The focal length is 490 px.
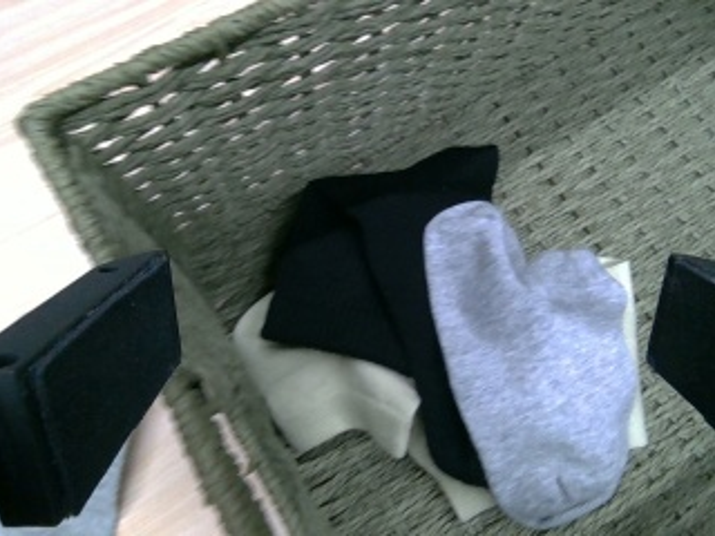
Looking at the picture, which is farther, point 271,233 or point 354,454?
point 271,233

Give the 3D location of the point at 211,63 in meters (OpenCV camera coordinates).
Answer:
(-0.044, -0.062, 0.149)

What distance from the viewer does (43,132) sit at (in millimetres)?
130

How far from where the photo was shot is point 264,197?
23.6 centimetres

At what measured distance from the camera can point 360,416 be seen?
0.201 meters

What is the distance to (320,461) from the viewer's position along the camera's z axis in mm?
217

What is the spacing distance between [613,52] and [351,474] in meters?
0.271

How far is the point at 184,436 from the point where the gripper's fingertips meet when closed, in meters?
0.066

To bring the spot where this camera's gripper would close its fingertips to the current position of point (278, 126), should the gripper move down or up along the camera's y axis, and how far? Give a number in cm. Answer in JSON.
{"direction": "up", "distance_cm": 5.8}

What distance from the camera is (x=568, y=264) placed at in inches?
7.14

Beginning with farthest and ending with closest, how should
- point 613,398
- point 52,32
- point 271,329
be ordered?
point 52,32 > point 271,329 > point 613,398

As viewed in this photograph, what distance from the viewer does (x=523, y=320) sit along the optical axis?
0.595 ft

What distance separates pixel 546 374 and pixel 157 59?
0.538ft

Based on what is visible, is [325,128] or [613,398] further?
[325,128]

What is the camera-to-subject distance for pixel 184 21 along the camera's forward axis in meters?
0.284

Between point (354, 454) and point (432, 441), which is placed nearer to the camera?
point (432, 441)

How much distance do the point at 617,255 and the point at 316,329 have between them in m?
0.158

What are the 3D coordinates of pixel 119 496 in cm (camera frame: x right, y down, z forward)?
(-10.5, 10.1, 21.8)

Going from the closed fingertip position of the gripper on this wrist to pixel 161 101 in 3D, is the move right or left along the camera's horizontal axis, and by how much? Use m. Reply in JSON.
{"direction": "left", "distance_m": 0.075}

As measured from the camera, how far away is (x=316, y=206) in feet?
0.731

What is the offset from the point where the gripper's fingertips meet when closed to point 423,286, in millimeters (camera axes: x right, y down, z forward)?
(13, 6, 91)

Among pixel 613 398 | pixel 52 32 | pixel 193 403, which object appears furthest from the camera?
pixel 52 32

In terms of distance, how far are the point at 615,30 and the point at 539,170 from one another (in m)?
0.106

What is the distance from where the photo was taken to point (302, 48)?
16.1 centimetres

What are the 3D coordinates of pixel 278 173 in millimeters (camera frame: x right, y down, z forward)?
(-36, -44, 224)

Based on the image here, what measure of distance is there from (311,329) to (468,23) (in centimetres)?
14.3

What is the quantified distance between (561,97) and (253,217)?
182 mm
